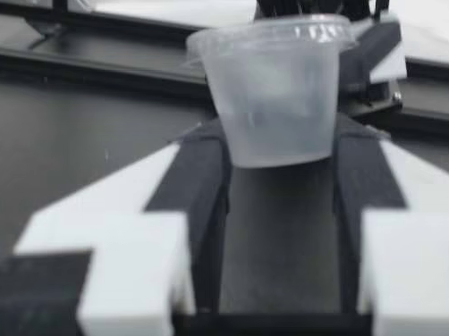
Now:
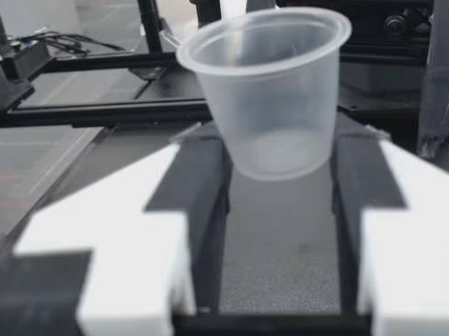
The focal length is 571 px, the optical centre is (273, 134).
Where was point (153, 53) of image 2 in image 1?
[57, 8]
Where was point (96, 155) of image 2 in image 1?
out of view
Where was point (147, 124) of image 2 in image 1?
[37, 78]
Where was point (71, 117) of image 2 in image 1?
out of view
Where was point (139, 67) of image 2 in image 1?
[37, 20]
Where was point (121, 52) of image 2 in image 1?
[20, 0]
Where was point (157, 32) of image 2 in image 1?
out of view
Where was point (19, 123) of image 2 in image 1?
out of view
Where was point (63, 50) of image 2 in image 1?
out of view
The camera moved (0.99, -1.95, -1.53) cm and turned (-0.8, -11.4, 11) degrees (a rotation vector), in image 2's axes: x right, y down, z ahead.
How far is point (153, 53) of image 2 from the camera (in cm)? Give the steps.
Same point in image 1: (57, 8)
Lens distortion: small
Corrected for the turn = (57, 8) rotated by (0.8, 11.4, -11) degrees = (159, 38)
Parallax in y = 38 − 53 = -15 px
Pixels from centre = 38 − 134 = -96 px
Depth = (focal length × move down − pixels from centre × move ahead) ÷ parallax = (571 × (-1.95) − (-96) × (-1.53)) ÷ (-15) = (-1113.45 − 146.88) ÷ (-15) = -1260.33 ÷ (-15) = 84.0 cm
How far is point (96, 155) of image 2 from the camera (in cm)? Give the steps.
Same point in image 1: out of view, so can't triangulate
Estimated depth ≈ 57.4 cm
